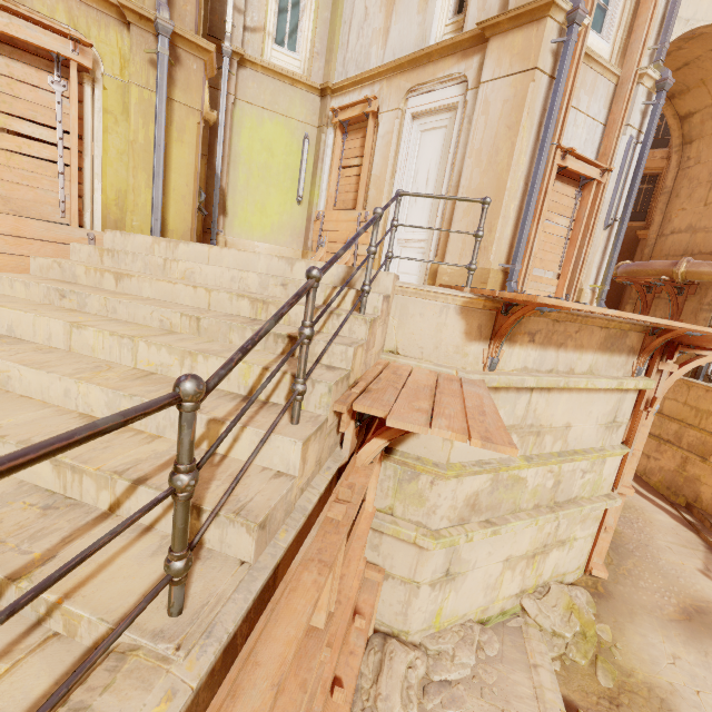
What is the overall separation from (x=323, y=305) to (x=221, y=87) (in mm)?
7566

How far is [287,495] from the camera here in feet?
6.68

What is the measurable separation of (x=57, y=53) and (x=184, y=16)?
1961mm

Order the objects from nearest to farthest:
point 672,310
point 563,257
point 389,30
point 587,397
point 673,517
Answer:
point 587,397
point 563,257
point 389,30
point 673,517
point 672,310

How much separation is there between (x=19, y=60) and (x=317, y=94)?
21.5 feet

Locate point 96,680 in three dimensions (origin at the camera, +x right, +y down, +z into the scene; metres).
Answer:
(-0.88, 1.10, 1.21)

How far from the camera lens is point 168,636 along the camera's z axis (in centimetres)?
134

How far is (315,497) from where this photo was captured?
94.1 inches

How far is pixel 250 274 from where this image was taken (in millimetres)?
4062

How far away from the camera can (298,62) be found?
9.48 meters

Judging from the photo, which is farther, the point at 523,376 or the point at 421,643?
the point at 421,643

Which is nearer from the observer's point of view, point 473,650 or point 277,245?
point 473,650

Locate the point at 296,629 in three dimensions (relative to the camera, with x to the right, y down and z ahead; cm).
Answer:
(-26, 119, 155)

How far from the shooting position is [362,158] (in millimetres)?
8922

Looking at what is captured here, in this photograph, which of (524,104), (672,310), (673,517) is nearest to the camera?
(524,104)

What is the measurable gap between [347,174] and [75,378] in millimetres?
8564

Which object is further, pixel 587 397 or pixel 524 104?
pixel 524 104

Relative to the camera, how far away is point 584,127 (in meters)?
6.99

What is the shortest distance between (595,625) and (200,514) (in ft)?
23.7

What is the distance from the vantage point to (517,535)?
5535mm

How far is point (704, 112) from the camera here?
1018 cm

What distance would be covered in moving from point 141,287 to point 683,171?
49.8 ft

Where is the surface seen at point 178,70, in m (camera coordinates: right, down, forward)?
(-2.72, -4.37, 5.45)
